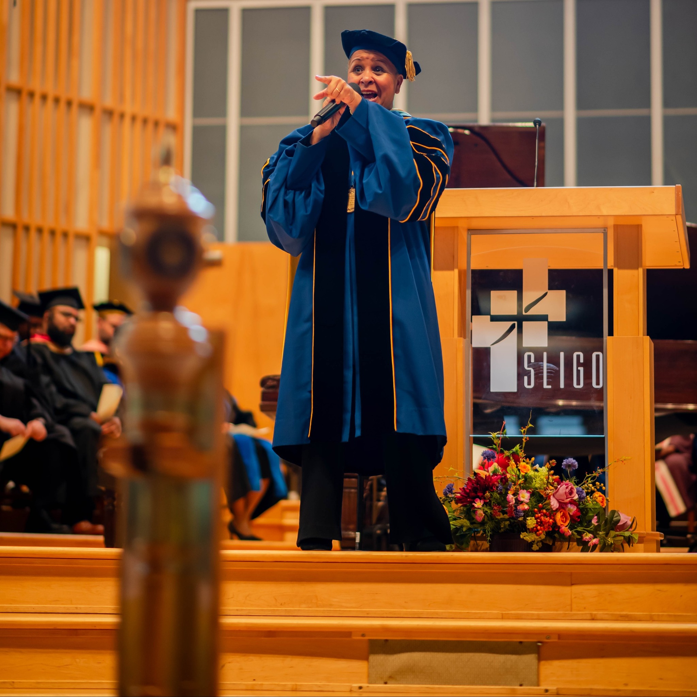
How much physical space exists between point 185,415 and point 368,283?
12.7 feet

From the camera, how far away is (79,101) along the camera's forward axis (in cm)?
1900

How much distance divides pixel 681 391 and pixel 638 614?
14.1 ft

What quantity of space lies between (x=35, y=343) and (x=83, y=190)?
278 inches

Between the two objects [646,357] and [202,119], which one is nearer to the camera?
[646,357]

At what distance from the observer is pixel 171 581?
1.76 m

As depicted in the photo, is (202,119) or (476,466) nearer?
(476,466)

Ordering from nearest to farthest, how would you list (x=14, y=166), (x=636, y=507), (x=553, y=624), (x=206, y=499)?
(x=206, y=499), (x=553, y=624), (x=636, y=507), (x=14, y=166)

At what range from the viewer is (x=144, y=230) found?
1.74 metres

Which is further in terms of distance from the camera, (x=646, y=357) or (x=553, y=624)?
(x=646, y=357)

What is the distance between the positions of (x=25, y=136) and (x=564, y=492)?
13226 mm

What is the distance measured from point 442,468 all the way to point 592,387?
22.6 inches

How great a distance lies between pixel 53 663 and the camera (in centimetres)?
417

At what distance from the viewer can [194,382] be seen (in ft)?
5.81

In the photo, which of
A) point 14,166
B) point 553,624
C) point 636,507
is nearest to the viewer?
point 553,624

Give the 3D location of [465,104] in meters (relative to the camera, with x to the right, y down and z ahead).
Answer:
(1.16, -2.42, 19.12)

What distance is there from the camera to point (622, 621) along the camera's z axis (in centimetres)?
454

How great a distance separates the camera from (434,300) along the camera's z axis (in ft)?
19.6

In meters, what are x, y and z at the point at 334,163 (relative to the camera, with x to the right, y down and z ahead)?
(-0.04, -0.56, 5.80)

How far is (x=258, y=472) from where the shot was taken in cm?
1196

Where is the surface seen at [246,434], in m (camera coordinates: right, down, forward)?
(-0.64, 0.54, 12.18)

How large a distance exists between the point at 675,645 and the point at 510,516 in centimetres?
166

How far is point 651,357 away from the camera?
6.53 meters
